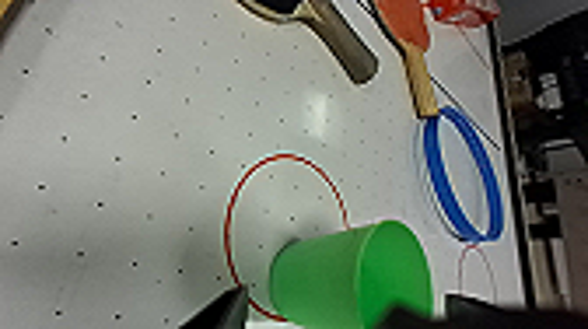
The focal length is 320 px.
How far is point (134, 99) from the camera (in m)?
0.186
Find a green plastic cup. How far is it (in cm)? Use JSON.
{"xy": [351, 274], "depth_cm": 15.8}
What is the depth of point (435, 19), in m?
0.555
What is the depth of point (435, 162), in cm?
38.1
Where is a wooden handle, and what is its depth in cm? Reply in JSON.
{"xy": [418, 75], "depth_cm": 41.6}
